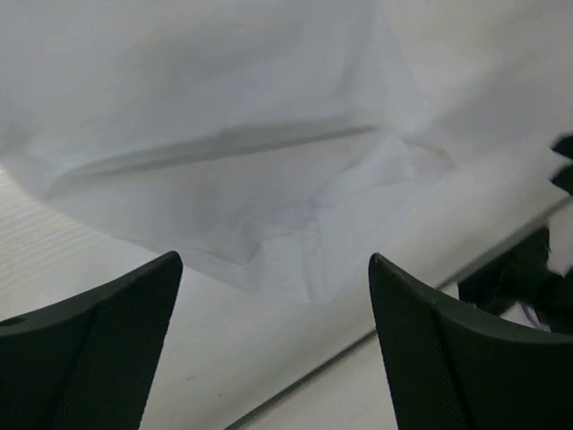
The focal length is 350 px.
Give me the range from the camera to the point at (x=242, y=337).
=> Looks like 0.352 m.
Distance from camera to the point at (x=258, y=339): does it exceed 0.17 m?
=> Yes.
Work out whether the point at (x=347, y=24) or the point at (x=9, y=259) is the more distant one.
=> Looks like the point at (x=347, y=24).
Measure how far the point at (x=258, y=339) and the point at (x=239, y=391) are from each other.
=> Best guess: 0.061 m.
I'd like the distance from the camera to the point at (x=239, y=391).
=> Around 0.369 m.
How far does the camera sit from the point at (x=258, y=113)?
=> 0.296 m, roughly.
